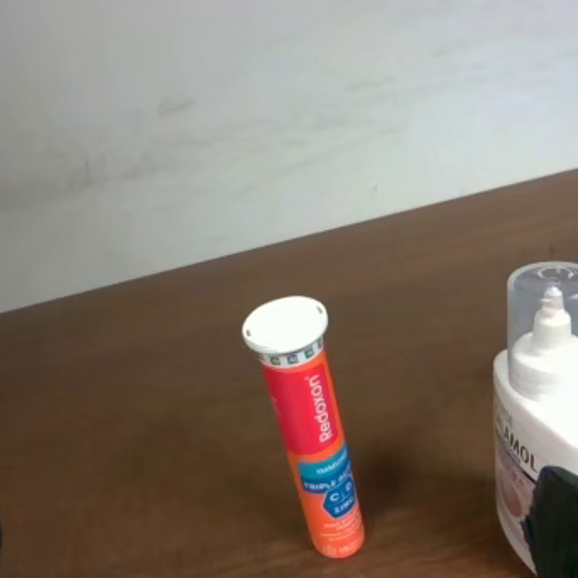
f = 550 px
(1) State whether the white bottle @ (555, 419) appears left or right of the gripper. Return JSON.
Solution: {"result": "right"}
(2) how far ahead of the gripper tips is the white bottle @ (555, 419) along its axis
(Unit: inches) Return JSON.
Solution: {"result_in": 3.5}
